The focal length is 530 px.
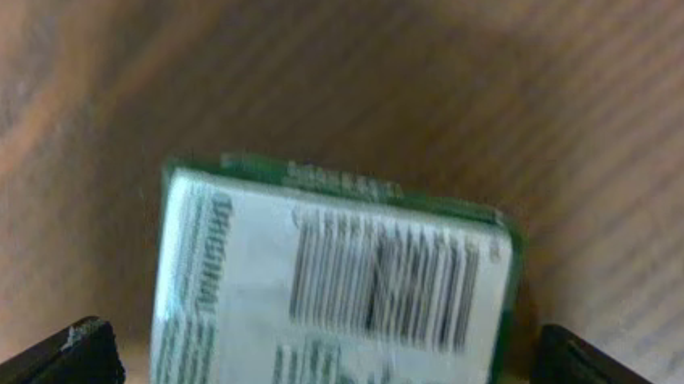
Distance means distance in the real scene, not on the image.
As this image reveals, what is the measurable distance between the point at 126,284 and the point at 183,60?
50 millimetres

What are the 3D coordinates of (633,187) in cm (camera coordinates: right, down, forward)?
(5.2, -0.1, 9.6)

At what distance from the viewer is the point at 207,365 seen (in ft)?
0.252

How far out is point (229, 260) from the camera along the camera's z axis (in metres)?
0.076

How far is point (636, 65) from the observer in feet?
0.310

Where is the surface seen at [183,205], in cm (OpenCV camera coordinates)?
(-2.4, 0.2, 7.7)

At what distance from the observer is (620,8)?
0.094 meters

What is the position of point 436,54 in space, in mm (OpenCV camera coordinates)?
(18, -26, 99)

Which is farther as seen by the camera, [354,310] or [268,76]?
[268,76]

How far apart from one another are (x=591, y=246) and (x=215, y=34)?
0.273 feet

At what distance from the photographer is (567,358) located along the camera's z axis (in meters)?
0.080

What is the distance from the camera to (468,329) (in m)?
0.072

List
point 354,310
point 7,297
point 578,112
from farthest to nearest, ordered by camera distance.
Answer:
point 7,297 → point 578,112 → point 354,310

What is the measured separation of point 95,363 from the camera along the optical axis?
7.3cm

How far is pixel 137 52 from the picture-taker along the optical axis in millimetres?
108

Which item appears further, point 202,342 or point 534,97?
point 534,97

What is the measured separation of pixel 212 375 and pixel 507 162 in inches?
2.50

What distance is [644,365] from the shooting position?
98 millimetres

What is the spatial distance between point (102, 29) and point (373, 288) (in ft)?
0.268

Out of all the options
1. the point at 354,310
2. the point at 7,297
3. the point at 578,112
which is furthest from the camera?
the point at 7,297

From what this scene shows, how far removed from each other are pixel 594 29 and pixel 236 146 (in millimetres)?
71

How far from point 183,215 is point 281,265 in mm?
17

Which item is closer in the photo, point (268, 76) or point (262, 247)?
point (262, 247)
